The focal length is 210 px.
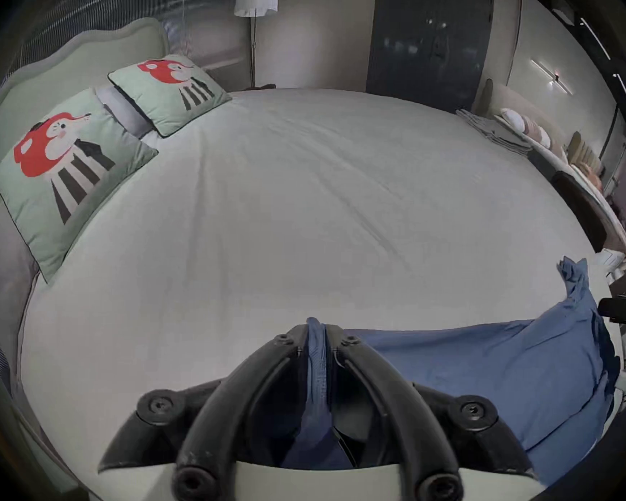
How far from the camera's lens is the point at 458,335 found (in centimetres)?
15.0

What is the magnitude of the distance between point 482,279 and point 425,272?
86mm

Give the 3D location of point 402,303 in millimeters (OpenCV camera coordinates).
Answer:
(87, 53, 186)

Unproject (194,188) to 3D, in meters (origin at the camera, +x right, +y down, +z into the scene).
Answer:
(-0.199, -0.102, 0.297)

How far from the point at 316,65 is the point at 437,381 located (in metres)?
2.71

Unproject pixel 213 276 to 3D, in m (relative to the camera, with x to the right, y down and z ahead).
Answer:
(-0.107, 0.028, 0.203)

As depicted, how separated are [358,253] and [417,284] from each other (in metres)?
0.07

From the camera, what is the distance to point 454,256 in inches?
8.55

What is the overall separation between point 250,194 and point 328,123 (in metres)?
0.34

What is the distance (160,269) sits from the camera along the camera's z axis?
20.5 centimetres

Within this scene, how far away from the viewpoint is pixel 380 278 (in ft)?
0.66

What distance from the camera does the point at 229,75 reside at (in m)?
1.39

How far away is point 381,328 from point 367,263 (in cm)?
7.1

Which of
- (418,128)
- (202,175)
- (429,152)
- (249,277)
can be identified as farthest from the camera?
(418,128)

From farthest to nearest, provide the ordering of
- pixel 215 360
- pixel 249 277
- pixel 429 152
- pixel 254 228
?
pixel 429 152
pixel 254 228
pixel 249 277
pixel 215 360

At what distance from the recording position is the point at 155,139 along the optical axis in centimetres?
47.8

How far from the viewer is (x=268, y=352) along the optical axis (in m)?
0.08

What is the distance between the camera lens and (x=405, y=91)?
1.79m

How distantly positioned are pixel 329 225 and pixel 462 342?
19.4cm

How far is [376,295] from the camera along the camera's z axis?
0.19 m

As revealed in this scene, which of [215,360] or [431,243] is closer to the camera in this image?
[215,360]

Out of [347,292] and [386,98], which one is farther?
[386,98]

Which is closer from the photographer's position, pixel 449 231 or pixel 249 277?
pixel 249 277
